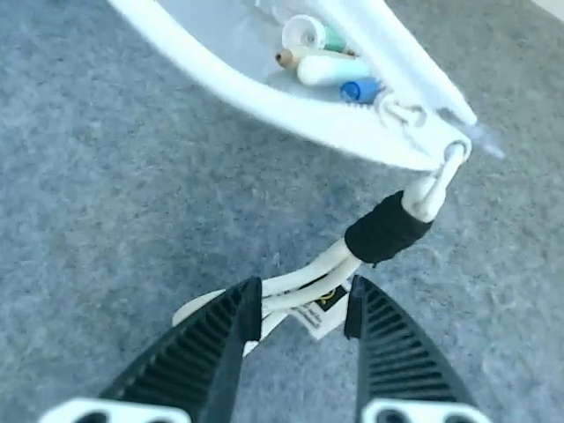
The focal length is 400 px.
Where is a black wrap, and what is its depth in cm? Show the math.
Pixel: (382, 231)
Opposite edges: (371, 211), (402, 250)
Size in pixels = √((402 − 371)² + (250 − 211)²) = 50 px
Physical size ≈ 1.6 cm
Distance = focal length × physical size / size in pixels = 400 × 1.6 / 50 = 12.8 cm
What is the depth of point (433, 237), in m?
0.214
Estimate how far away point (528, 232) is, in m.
0.226
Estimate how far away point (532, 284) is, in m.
0.209
